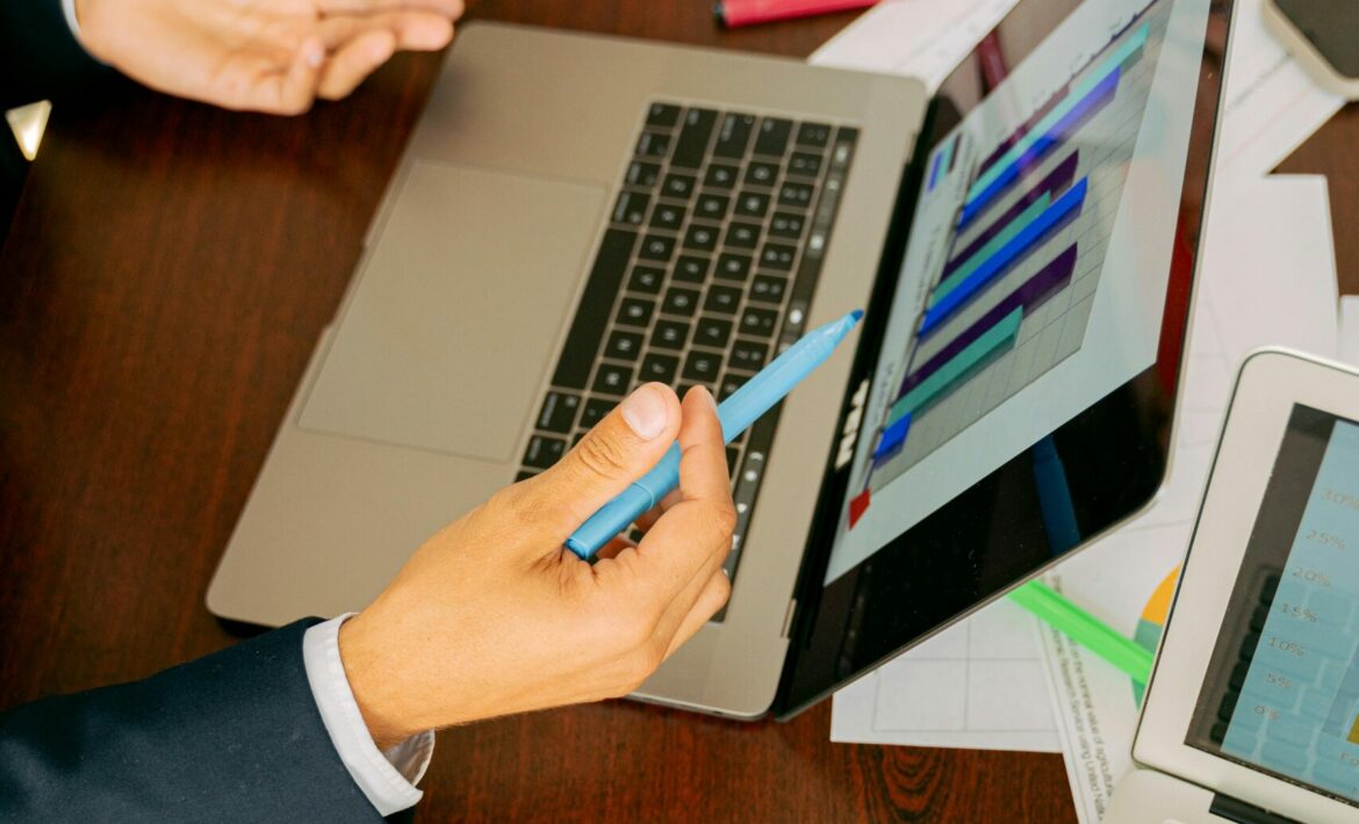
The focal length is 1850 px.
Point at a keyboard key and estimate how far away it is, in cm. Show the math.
Position in the image: (594, 310)
Edges: (566, 387), (623, 231)
Apparent size = √((623 − 566)² + (387 − 231)²) = 166 px
Actual size ≈ 8.9 cm
Distance = focal length × actual size / apparent size = 1850 × 8.9 / 166 = 99.2 cm
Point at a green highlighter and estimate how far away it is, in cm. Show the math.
Position in the image: (1085, 629)
Edges: (1020, 588), (1150, 672)
Apparent size = √((1150 − 1020)² + (672 − 588)²) = 155 px
Actual size ≈ 7.3 cm
Distance = focal length × actual size / apparent size = 1850 × 7.3 / 155 = 87.1 cm
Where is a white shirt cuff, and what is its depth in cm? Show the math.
Position in the image: (353, 732)
Edges: (304, 634), (408, 806)
Apparent size = √((408 − 304)² + (806 − 634)²) = 201 px
Actual size ≈ 8.6 cm
Distance = focal length × actual size / apparent size = 1850 × 8.6 / 201 = 79.2 cm
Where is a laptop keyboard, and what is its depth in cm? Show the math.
Position in the image: (700, 273)
Edges: (525, 477), (782, 118)
Apparent size = √((782 − 525)² + (477 − 118)²) = 442 px
Actual size ≈ 23.9 cm
Distance = focal length × actual size / apparent size = 1850 × 23.9 / 442 = 100.0 cm
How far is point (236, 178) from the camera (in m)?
1.084
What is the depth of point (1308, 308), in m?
0.948
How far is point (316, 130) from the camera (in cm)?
110.0
